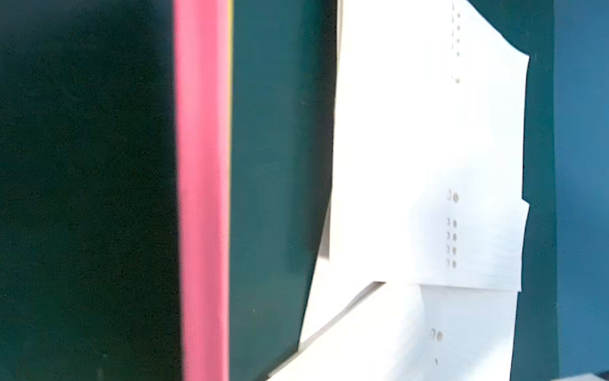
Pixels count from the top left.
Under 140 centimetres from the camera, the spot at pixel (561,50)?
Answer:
yep
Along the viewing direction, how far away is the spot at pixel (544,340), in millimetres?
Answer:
approx. 533 millimetres
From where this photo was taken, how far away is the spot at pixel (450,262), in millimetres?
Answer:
approx. 356 millimetres
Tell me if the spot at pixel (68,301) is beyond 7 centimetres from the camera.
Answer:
yep
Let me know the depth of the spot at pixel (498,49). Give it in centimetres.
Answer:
approx. 43.2 centimetres
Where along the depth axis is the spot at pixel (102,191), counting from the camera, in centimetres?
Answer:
approx. 16.0 centimetres
